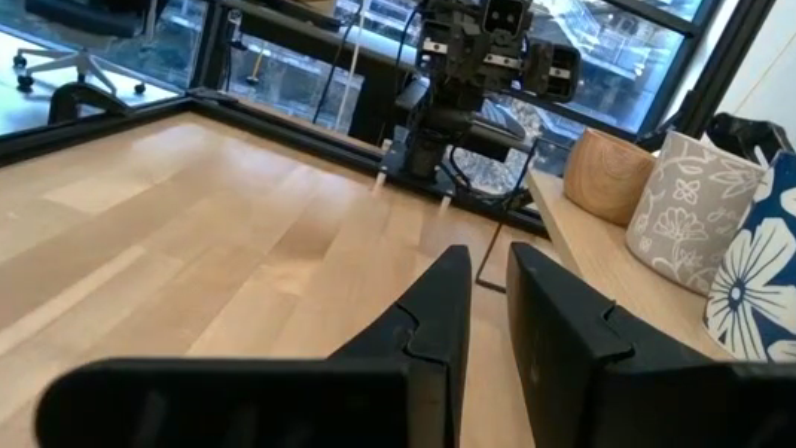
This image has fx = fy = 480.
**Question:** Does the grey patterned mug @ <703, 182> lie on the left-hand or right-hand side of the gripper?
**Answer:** Right

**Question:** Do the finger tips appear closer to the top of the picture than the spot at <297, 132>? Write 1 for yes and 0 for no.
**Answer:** 0

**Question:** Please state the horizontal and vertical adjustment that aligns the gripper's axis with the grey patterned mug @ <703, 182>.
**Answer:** Right 15.8 cm, down 5.0 cm

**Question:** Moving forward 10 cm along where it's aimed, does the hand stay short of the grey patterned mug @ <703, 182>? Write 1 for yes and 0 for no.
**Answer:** 1

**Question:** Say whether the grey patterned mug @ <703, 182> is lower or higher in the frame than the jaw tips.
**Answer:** Higher

